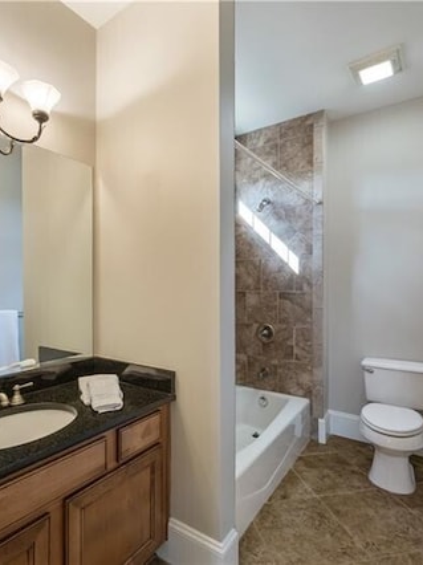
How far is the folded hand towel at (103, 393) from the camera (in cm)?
148.5
